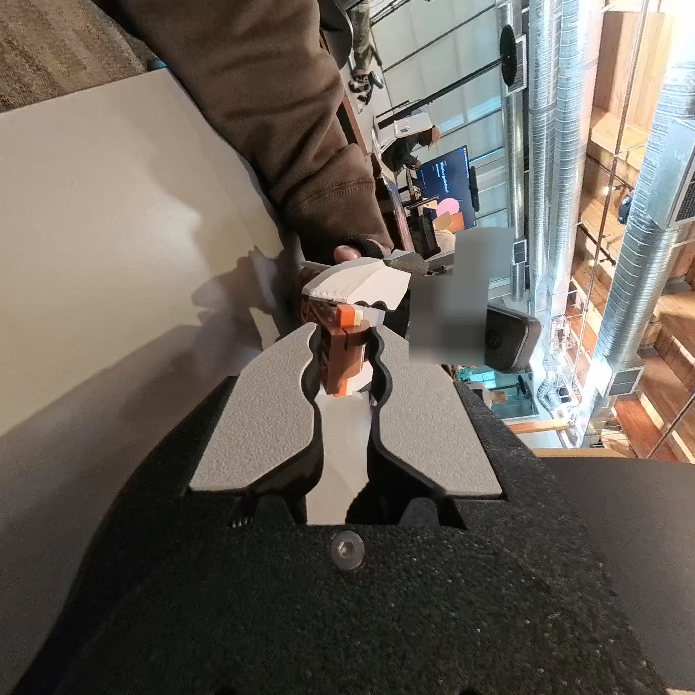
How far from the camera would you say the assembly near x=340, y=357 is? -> Roughly 135 millimetres
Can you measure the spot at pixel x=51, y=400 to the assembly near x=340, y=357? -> Roughly 107 millimetres
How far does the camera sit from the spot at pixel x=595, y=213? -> Roughly 4306 millimetres
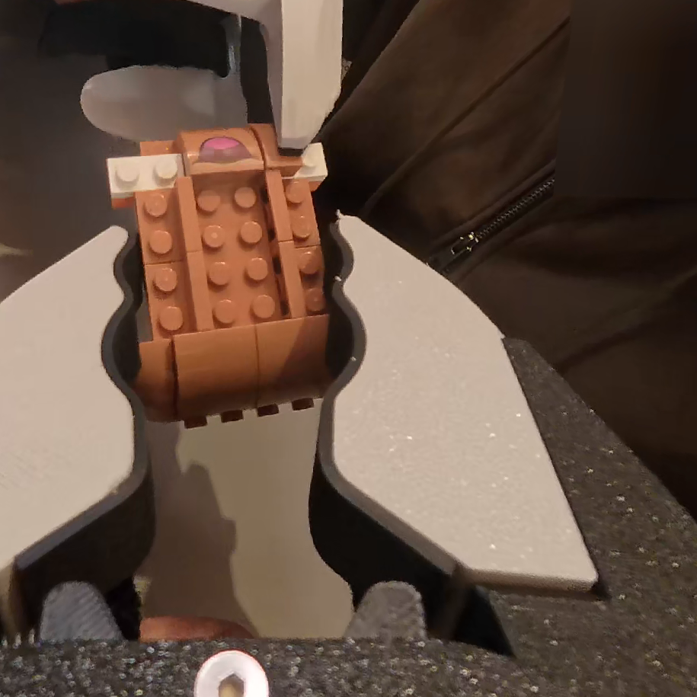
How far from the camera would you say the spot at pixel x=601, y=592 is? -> Roughly 70 millimetres
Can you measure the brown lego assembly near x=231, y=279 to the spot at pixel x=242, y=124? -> Roughly 70 millimetres
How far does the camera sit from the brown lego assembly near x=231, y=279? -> Roughly 120 millimetres
